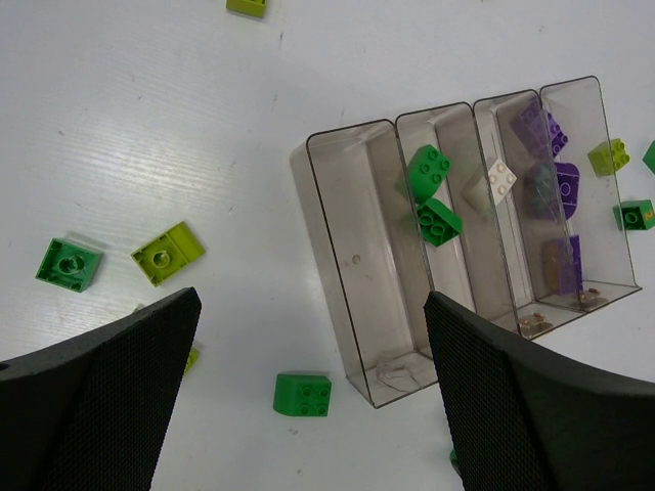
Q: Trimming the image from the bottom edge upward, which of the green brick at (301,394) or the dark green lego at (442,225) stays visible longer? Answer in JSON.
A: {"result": "the dark green lego"}
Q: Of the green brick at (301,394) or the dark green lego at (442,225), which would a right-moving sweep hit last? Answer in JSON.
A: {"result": "the dark green lego"}
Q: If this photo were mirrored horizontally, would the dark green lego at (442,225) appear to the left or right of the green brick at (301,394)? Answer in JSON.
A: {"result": "left"}
